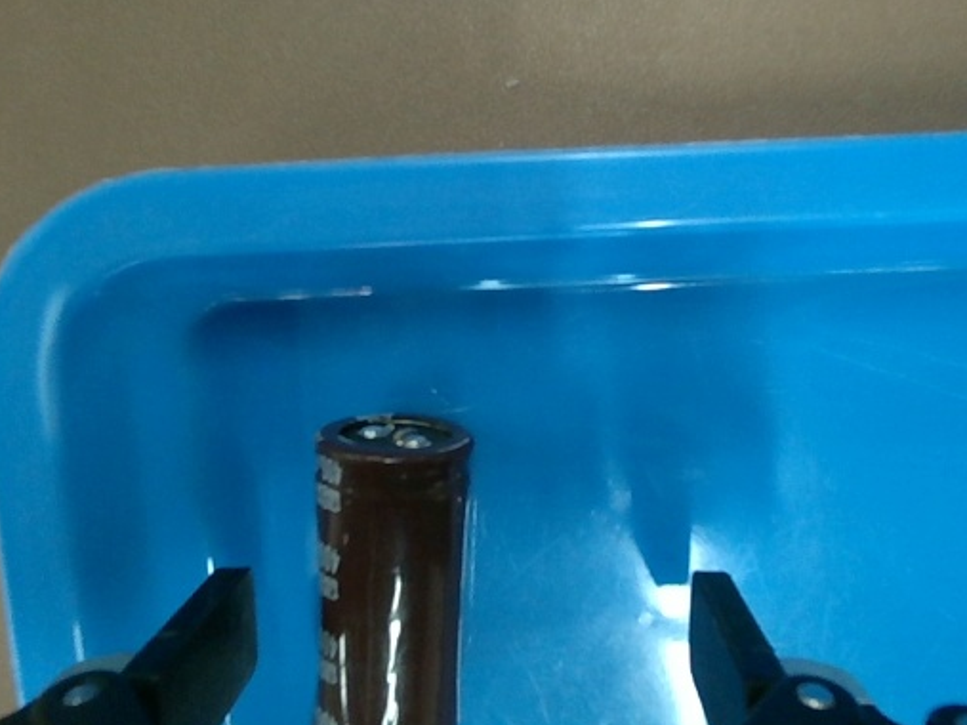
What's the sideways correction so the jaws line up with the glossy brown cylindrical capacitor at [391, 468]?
For the glossy brown cylindrical capacitor: 12 mm left.
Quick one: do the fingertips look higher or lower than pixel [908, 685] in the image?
The fingertips are higher in the image.
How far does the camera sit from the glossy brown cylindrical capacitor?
The glossy brown cylindrical capacitor sits about 130 mm away.
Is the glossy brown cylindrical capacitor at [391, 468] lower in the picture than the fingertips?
No.
